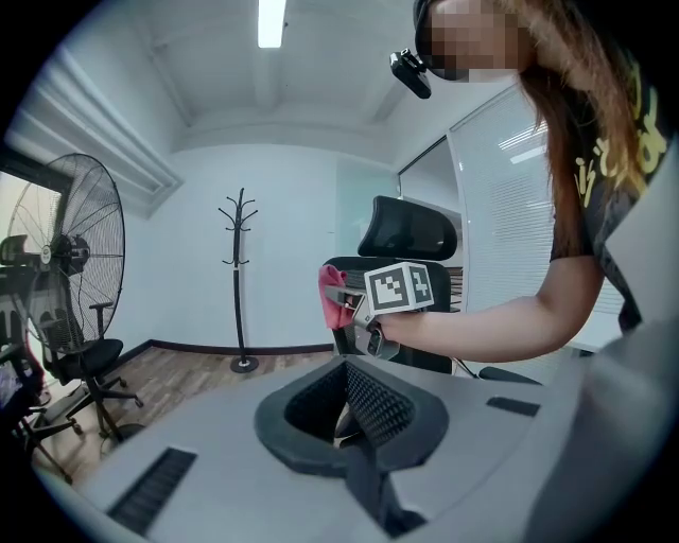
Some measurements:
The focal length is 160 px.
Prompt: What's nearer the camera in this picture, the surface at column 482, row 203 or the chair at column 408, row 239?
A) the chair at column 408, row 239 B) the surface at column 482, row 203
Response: A

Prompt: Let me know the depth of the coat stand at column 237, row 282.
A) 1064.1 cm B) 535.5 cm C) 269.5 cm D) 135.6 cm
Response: D

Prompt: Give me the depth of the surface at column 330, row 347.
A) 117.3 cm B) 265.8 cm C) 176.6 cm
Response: C

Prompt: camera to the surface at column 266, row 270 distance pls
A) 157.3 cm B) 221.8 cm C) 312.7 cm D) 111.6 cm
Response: A

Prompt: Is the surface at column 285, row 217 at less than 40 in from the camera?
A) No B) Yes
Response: A

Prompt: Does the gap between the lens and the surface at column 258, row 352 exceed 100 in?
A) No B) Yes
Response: A

